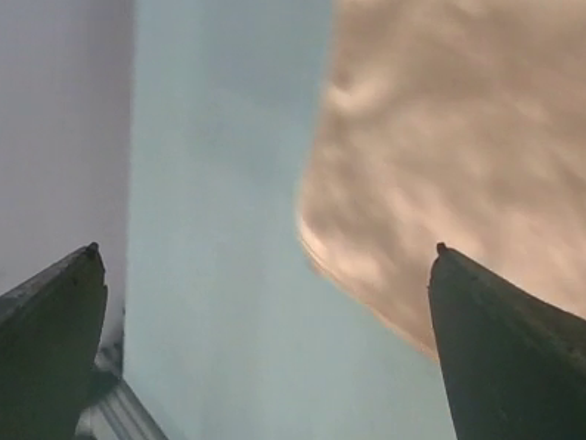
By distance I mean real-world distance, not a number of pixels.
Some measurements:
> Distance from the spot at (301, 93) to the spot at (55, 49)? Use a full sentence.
As the crow flies, the spot at (55, 49) to the spot at (301, 93) is 0.333 m.
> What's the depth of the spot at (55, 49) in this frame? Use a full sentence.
Measured from the camera, the spot at (55, 49) is 0.602 m away.
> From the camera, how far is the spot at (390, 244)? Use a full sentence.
From the lens, the spot at (390, 244) is about 0.347 m away.
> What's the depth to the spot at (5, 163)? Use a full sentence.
The photo places the spot at (5, 163) at a depth of 0.617 m.
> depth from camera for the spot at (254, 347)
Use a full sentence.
The photo places the spot at (254, 347) at a depth of 0.473 m.
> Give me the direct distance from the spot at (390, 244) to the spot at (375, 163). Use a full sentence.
The vector from the spot at (390, 244) to the spot at (375, 163) has a length of 0.045 m.
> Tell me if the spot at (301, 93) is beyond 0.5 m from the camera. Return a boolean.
False
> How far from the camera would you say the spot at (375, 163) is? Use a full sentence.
The estimated depth of the spot at (375, 163) from the camera is 0.345 m.
